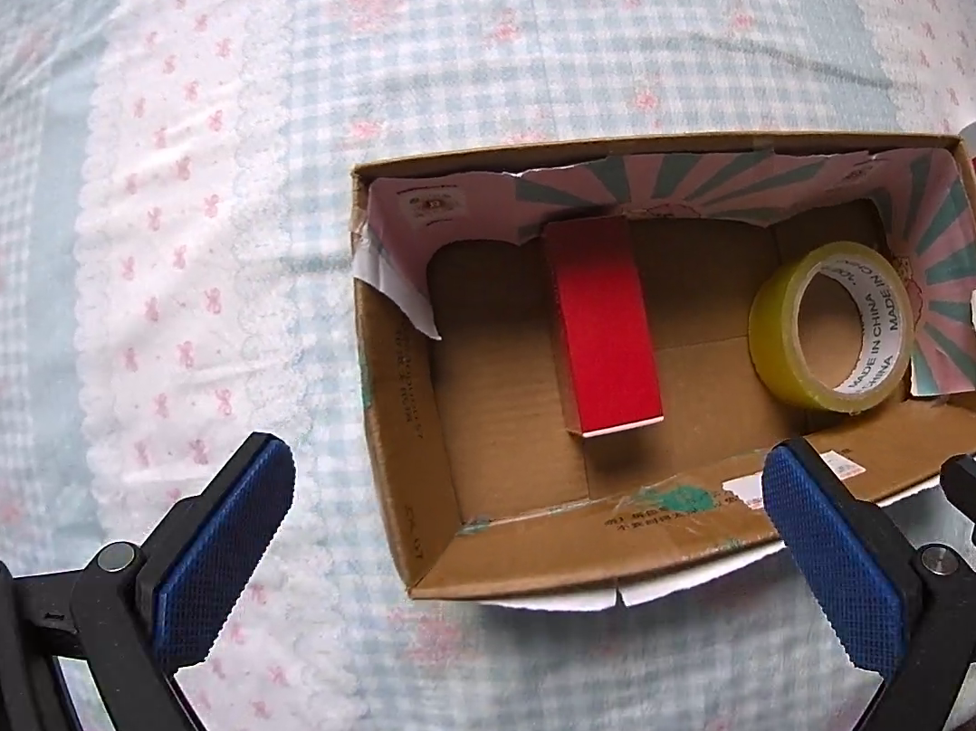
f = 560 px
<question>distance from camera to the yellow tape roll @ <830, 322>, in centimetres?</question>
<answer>Maybe 30.9 centimetres.</answer>
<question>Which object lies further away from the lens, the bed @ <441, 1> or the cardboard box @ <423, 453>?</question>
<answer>The bed is further away.</answer>
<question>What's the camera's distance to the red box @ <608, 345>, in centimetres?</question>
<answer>It's about 26.1 centimetres away.</answer>
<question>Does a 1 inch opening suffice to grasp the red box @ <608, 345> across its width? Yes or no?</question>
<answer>no</answer>
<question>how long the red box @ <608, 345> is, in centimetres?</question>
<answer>Roughly 10.4 centimetres.</answer>
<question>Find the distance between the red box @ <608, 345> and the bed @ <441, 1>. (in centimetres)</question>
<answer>About 24.6 centimetres.</answer>
